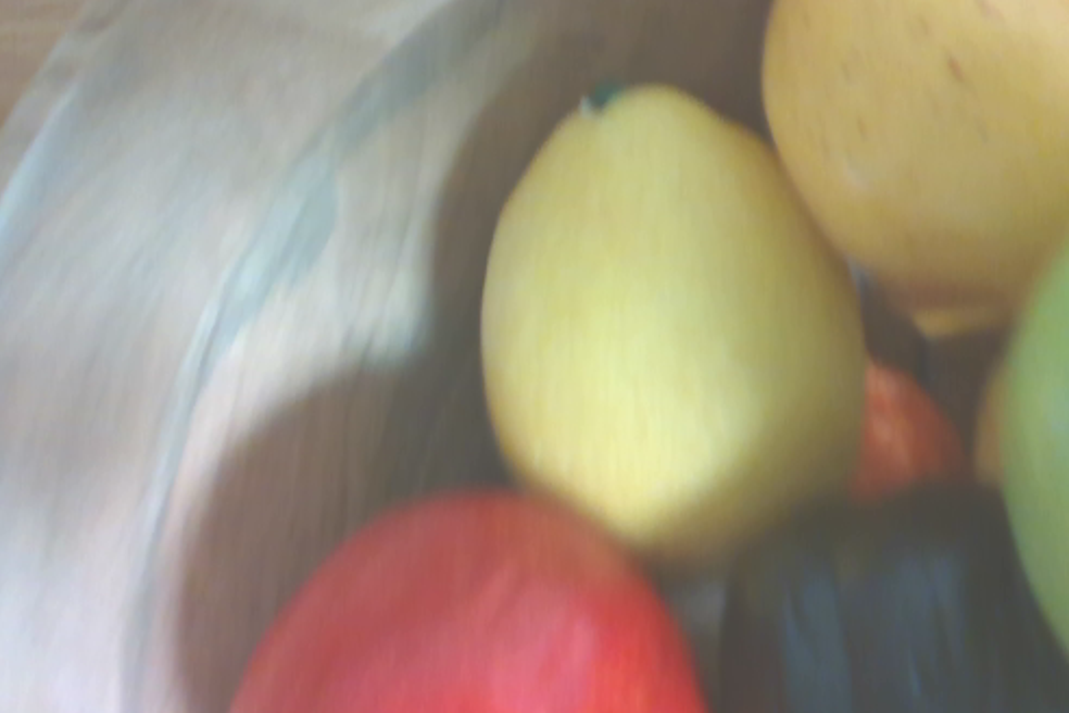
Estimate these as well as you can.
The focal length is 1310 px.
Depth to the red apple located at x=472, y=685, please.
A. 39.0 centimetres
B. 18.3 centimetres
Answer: B. 18.3 centimetres
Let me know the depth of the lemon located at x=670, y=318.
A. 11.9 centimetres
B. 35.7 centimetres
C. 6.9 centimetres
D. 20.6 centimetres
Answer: D. 20.6 centimetres
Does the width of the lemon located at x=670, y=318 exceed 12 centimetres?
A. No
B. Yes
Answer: A. No
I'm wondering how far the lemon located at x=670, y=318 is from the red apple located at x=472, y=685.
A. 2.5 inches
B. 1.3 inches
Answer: A. 2.5 inches
